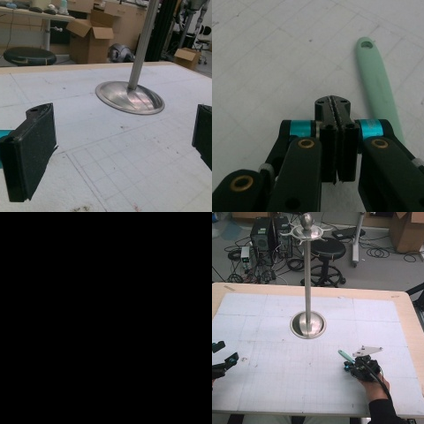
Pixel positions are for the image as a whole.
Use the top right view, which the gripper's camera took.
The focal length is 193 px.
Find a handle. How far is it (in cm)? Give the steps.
Position in the image: (377, 84)
Endpoints: (366, 95), (391, 88)
Size in pixels = sqrt((391 - 366)**2 + (95 - 88)**2) = 26 px
Real size ~ 1.6 cm
Depth = focal length * real size / size in pixels = 193 * 1.6 / 26 = 11.9 cm
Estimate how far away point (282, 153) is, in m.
0.08
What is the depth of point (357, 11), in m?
0.15
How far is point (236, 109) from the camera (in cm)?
12.0
